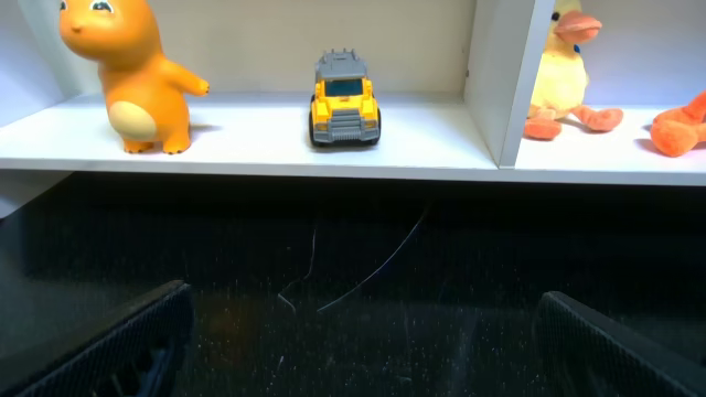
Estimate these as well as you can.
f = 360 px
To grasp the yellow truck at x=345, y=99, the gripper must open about 5.3 cm.
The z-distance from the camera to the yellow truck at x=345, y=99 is 30.1 cm.
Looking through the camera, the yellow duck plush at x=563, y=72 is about 32.3 cm away.
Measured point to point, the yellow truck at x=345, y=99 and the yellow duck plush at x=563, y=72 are 20.2 cm apart.
